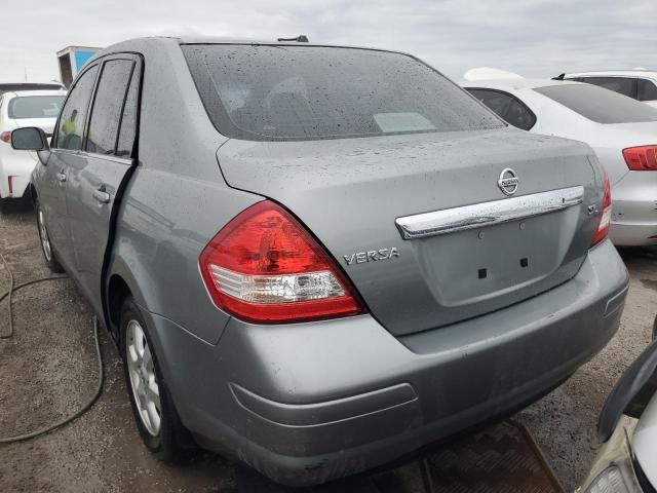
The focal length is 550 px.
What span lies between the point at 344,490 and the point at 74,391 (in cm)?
151

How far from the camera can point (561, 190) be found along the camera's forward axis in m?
1.76

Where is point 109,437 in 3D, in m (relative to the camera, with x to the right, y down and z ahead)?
(-0.93, 0.81, 2.33)

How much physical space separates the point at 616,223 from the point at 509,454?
251 cm

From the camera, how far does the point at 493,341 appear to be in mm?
1559

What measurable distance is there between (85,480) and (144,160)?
3.99 ft

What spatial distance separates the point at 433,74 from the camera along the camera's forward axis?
8.43 feet

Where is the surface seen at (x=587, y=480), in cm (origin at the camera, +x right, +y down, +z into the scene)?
(56, 50, 119)

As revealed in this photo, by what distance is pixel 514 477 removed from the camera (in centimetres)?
201

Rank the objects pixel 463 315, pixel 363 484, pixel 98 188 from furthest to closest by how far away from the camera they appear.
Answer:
pixel 98 188, pixel 363 484, pixel 463 315

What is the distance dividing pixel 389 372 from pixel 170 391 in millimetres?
767

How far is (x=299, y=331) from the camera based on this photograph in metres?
1.37

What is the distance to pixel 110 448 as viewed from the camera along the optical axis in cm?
225

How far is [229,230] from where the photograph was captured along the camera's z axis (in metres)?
1.44

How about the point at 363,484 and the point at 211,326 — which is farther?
the point at 363,484

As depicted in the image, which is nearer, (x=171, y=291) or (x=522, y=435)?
(x=171, y=291)

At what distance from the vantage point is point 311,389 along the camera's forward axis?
4.33 feet

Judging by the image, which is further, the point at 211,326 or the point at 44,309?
the point at 44,309

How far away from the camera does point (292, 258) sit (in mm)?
1382

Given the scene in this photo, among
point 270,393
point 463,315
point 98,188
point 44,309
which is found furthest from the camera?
point 44,309

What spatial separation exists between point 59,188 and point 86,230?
740mm

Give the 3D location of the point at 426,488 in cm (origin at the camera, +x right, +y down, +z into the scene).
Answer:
(35, 86, 195)

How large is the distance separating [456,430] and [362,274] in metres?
0.56
